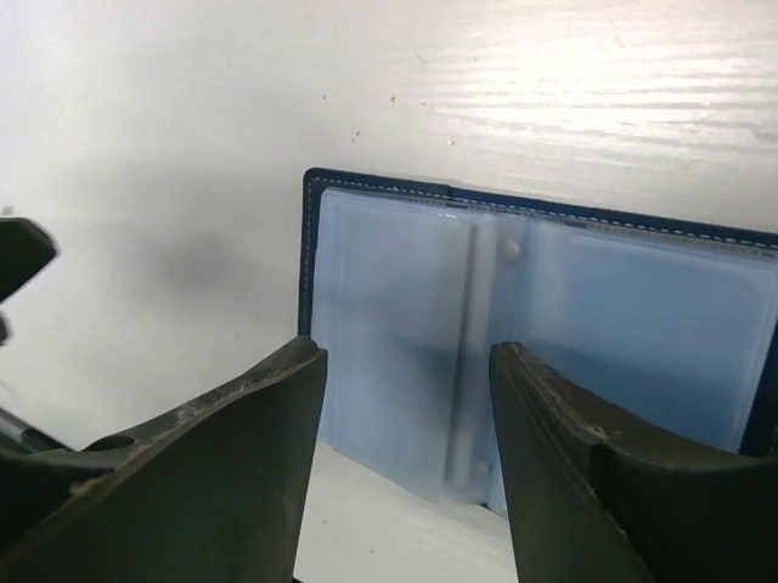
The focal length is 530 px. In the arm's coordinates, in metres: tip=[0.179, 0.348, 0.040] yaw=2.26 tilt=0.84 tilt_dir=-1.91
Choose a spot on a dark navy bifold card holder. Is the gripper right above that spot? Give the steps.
Dark navy bifold card holder: pixel (670, 309)
Where the gripper would land: (442, 334)
Gap right in the image ≈ 0.065 m
Gap up in the image ≈ 0.016 m
Image right, in the arm's axes = (cos(yaw), sin(yaw)) = (cos(2.26), sin(2.26)) = (-0.636, 0.772)
Image up, in the arm's axes = (-sin(yaw), cos(yaw)) = (-0.772, -0.636)
Move = gap right × image right + gap up × image up = 0.065 × (-0.636, 0.772) + 0.016 × (-0.772, -0.636) = (-0.054, 0.040) m
Goal = tip + move = (0.179, 0.348) + (-0.054, 0.040) = (0.125, 0.388) m
Distance to move = √((-0.054)² + 0.040²) = 0.067 m
Lined up (within 0.02 m)? 0.067 ≥ 0.02, so no
